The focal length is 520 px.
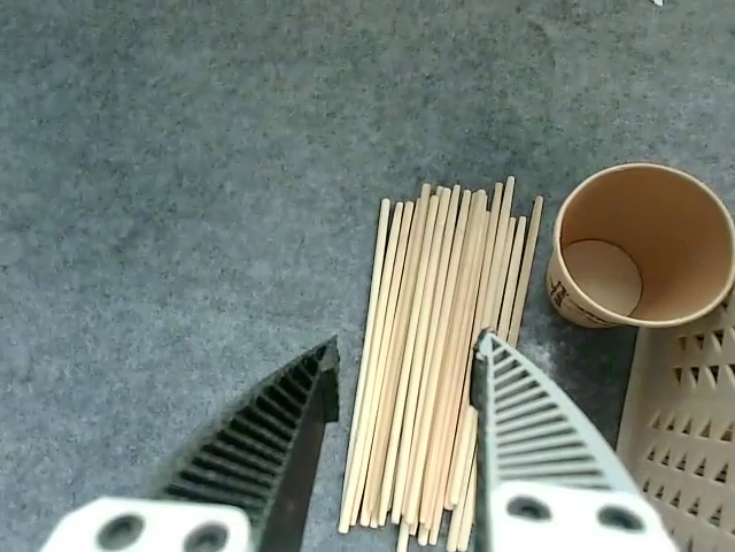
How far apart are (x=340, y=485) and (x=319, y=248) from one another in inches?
5.51

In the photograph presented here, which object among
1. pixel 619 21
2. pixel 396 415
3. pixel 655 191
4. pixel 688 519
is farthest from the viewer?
pixel 619 21

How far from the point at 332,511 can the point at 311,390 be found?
208 millimetres

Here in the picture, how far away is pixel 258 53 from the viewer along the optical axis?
1.176 feet

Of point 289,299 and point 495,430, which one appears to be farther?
point 289,299

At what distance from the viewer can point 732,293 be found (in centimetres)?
21.6

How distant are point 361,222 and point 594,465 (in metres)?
0.25

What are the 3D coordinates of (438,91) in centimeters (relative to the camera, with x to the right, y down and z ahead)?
(4.6, -12.1, 34.1)

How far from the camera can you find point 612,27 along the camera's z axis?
0.34 m

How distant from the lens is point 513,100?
33.6 centimetres

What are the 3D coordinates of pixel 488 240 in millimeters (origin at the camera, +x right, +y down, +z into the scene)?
(73, -21, 314)

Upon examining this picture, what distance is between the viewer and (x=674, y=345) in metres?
0.26

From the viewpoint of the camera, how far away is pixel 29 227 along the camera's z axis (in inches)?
13.60

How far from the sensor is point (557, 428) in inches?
3.70

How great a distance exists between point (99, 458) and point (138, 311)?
89 mm

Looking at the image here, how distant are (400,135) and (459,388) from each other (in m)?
0.16

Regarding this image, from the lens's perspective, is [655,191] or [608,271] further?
[608,271]

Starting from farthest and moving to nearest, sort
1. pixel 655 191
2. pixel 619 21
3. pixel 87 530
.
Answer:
pixel 619 21
pixel 655 191
pixel 87 530

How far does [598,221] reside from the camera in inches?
11.02

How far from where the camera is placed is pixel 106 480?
306mm

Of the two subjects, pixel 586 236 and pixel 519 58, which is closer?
pixel 586 236

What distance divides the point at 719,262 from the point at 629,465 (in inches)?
4.67

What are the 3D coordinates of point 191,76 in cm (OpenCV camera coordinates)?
(-12.2, -13.7, 35.9)
